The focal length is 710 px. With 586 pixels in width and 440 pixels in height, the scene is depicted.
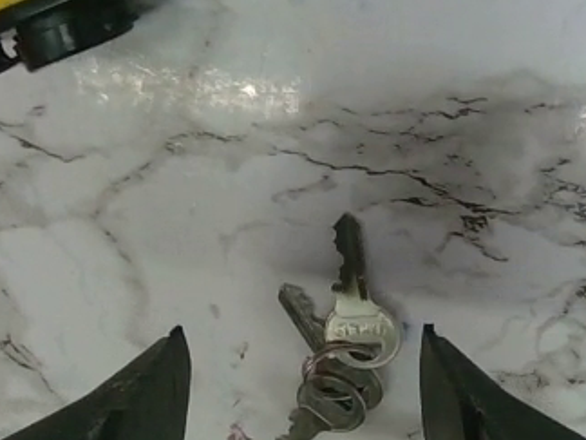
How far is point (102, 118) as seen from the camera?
16.8 centimetres

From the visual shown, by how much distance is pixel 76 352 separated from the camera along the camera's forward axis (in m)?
0.204

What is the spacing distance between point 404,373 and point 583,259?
5.4 centimetres

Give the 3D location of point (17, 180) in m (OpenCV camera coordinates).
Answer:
(-0.069, -0.010, 0.182)

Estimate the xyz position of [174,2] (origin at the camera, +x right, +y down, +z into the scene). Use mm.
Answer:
(-24, -45, 152)

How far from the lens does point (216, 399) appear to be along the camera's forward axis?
199 millimetres

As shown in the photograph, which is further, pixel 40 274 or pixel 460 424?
pixel 40 274

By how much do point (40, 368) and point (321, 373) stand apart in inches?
3.39

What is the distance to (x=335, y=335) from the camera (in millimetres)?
179

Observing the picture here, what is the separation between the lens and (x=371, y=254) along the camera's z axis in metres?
0.166

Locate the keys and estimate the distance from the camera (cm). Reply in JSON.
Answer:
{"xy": [319, 346], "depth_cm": 18.2}

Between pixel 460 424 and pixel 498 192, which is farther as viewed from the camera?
pixel 498 192

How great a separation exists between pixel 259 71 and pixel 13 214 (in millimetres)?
79

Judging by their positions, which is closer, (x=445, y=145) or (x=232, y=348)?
(x=445, y=145)

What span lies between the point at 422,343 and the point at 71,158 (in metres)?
0.094

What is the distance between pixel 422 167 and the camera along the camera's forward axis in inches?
6.06

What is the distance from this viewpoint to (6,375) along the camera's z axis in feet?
0.708

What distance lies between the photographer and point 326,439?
196 mm
